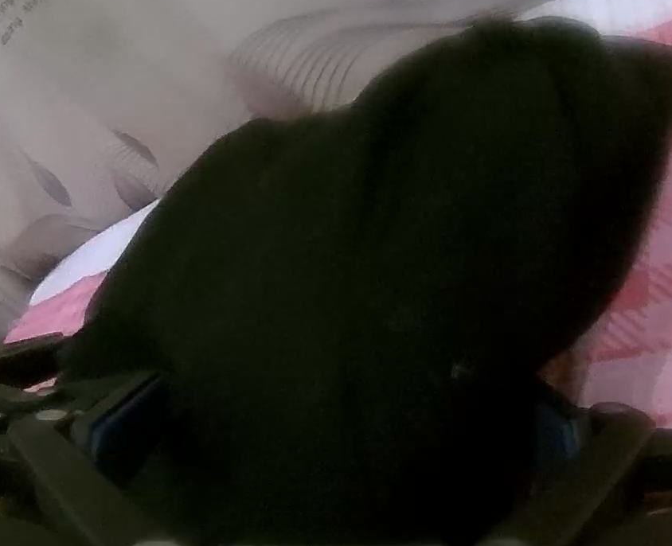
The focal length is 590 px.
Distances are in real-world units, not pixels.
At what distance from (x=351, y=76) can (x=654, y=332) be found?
0.32 meters

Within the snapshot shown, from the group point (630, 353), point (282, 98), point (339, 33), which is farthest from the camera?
point (282, 98)

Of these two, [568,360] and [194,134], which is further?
[194,134]

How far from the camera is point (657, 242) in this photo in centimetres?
14.7

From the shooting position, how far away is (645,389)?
12.3 cm

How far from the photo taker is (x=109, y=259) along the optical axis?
0.58 m

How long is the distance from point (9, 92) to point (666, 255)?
2.104 ft

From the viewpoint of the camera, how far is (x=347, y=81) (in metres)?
0.41

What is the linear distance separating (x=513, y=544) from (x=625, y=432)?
0.03 metres

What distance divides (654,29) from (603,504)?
21.9 cm

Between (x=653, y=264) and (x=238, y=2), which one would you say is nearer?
(x=653, y=264)

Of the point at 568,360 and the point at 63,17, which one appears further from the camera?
the point at 63,17

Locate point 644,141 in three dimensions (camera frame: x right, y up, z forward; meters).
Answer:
(0.074, 0.030, 0.125)

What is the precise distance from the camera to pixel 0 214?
73.2cm

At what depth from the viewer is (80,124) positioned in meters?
0.56

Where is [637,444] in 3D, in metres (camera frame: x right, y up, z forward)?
(0.044, -0.026, 0.076)

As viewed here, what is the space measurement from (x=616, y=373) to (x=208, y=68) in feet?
1.30

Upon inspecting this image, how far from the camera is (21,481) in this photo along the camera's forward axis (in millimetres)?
74

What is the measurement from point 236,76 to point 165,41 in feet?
0.21

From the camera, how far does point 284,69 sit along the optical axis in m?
0.42

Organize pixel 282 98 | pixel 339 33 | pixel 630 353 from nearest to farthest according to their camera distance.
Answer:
pixel 630 353, pixel 339 33, pixel 282 98

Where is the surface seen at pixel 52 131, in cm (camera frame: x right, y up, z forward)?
(-31.6, 15.3, 59.0)

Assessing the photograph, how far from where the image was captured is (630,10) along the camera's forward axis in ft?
0.75
